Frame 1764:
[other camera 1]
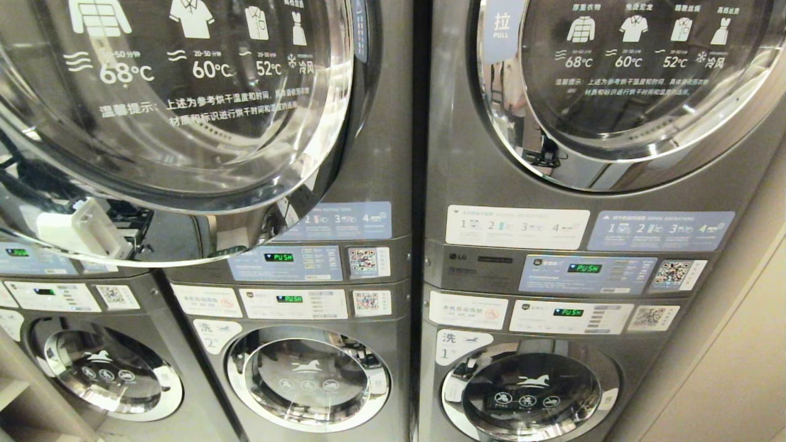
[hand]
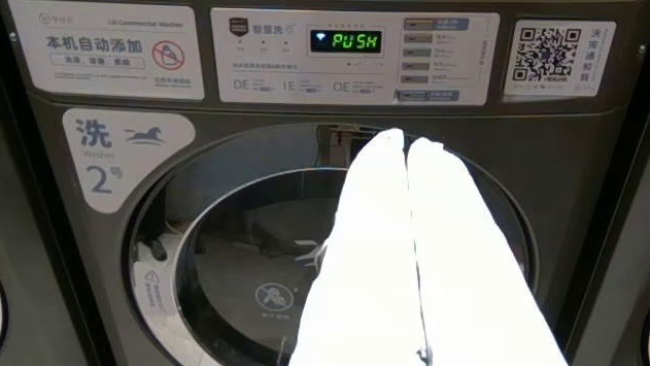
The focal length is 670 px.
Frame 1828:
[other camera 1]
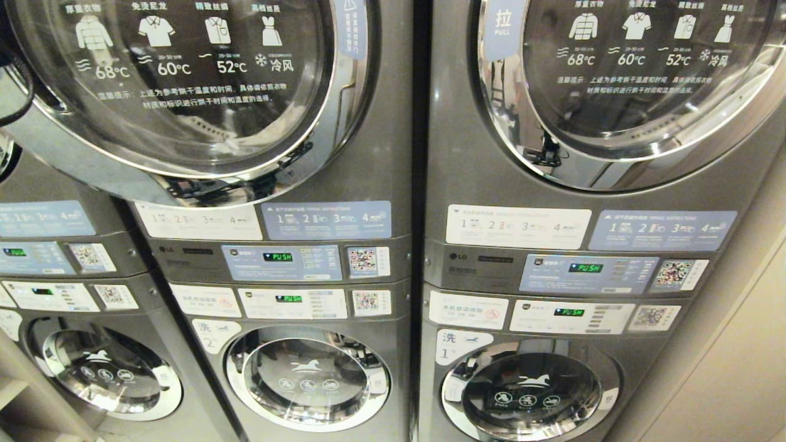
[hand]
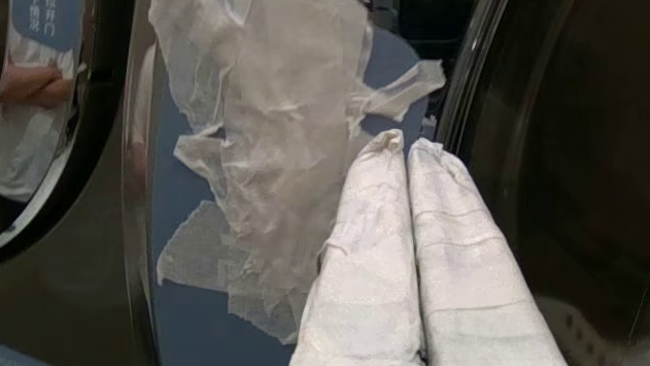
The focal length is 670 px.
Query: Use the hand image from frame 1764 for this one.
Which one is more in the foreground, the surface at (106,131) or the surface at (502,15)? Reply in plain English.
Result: Between the surface at (106,131) and the surface at (502,15), the lens is nearest to the surface at (502,15).
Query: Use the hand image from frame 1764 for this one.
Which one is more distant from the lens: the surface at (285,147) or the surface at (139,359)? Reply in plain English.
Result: Of the surface at (285,147) and the surface at (139,359), the camera is farther from the surface at (139,359).
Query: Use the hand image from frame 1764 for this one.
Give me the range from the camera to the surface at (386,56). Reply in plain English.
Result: The distance between the camera and the surface at (386,56) comes out to 683 millimetres.
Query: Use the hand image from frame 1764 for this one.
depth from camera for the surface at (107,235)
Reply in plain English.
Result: The depth of the surface at (107,235) is 867 millimetres.
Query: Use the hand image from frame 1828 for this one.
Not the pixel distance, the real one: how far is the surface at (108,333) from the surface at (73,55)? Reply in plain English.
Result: The distance of the surface at (108,333) from the surface at (73,55) is about 219 millimetres.
